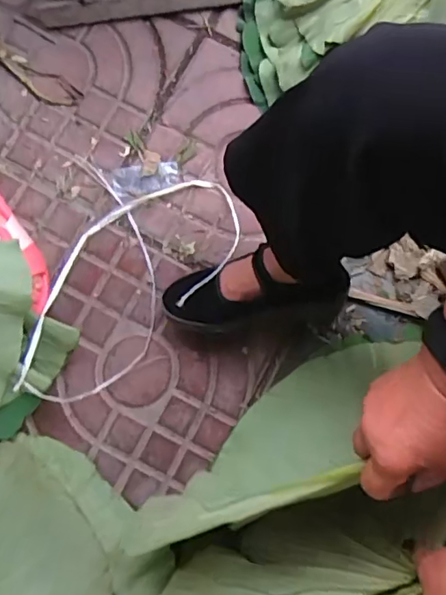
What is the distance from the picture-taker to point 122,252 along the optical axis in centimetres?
72.8

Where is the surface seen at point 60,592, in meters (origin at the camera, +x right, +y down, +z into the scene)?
(-0.189, 0.339, 0.706)

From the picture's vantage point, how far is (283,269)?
0.585 meters

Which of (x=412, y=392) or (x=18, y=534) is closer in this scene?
(x=412, y=392)

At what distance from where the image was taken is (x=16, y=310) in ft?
2.028

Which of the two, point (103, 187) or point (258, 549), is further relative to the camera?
point (103, 187)

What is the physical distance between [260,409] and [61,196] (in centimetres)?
39.9

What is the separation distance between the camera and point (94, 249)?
0.731 meters

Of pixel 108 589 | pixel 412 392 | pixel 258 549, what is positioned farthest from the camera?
pixel 108 589

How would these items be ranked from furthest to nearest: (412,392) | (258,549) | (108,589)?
1. (108,589)
2. (258,549)
3. (412,392)

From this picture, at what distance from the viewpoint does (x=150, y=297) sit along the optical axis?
723 millimetres

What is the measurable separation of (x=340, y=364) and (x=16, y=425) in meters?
0.419

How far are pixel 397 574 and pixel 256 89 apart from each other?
59.3 centimetres

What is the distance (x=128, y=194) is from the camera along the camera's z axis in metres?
0.724

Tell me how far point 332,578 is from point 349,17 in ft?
1.989

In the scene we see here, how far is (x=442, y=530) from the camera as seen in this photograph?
514 millimetres

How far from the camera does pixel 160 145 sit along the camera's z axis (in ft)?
2.387

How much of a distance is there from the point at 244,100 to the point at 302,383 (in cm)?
40.4

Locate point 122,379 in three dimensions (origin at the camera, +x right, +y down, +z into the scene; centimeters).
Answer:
(-12.9, 9.8, 72.1)

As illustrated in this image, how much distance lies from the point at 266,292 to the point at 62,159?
0.355 metres

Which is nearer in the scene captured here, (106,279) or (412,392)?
(412,392)

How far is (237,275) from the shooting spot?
0.661 m

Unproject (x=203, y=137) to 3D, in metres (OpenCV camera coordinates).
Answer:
(-0.028, -0.238, 0.725)
